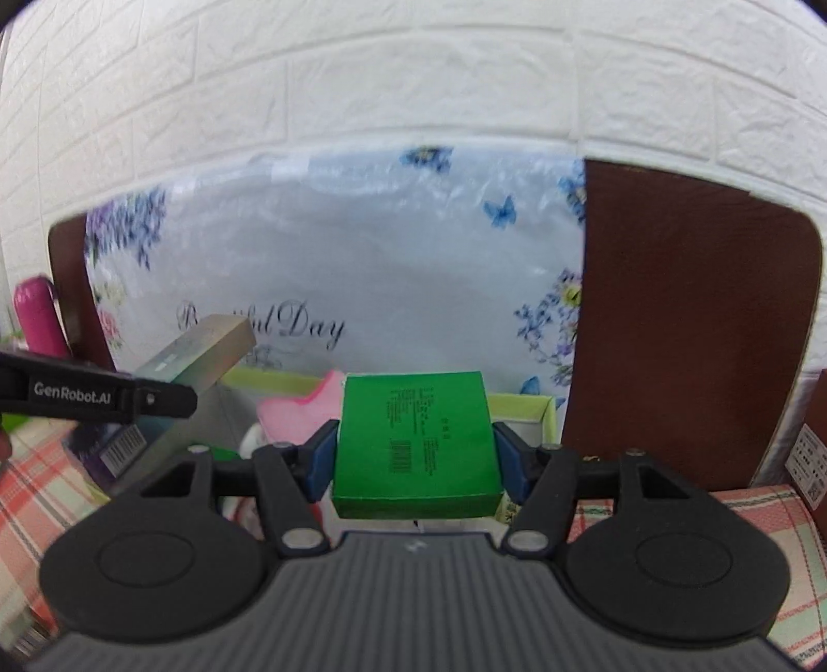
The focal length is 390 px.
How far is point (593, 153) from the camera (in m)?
0.20
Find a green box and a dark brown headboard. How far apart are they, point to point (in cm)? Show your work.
Green box: at (414, 453), depth ≈ 12.6 cm
Dark brown headboard: at (702, 278), depth ≈ 19.4 cm
Offset in the image plane ≈ 19.9 cm
Depth offset = 19.4 − 12.6 = 6.8 cm
Straight-line distance = √(offset in the image plane² + depth offset²) = √(19.9² + 6.8²) = 21.0 cm
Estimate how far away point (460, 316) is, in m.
0.24
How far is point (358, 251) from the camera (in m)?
0.24
